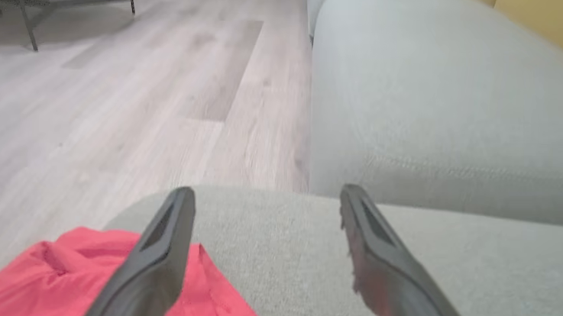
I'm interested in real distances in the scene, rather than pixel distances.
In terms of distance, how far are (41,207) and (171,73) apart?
80.2 cm

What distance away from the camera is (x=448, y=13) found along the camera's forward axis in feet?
3.21

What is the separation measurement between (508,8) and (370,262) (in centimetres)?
147.9

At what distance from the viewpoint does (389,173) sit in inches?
18.90

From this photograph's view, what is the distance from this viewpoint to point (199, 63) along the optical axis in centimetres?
158.2

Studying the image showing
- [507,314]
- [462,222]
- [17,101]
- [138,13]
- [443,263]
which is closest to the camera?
[507,314]

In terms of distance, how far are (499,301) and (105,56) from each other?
1691 millimetres

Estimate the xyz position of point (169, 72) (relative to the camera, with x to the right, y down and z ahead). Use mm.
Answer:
(-448, -341, 1475)

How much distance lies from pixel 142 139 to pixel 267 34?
114.3cm

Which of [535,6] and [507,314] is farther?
[535,6]

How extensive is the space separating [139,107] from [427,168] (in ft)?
3.31

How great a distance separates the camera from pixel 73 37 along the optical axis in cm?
174.5

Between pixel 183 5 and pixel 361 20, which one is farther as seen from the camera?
pixel 183 5

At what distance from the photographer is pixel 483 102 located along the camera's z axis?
21.87 inches

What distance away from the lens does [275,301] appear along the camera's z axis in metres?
0.25

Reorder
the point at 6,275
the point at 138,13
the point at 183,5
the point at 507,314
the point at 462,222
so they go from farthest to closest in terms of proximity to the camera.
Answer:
the point at 183,5
the point at 138,13
the point at 462,222
the point at 507,314
the point at 6,275

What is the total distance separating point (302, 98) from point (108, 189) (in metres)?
0.75

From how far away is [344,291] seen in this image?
10.11 inches

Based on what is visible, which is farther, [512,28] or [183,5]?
[183,5]

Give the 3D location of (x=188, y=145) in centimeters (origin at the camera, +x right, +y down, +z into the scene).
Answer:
(-26.6, -3.6, 105.6)

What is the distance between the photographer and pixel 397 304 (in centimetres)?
7.0

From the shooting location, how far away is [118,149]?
3.312 ft

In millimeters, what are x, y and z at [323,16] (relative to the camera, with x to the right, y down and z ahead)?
(133, -453, 1203)
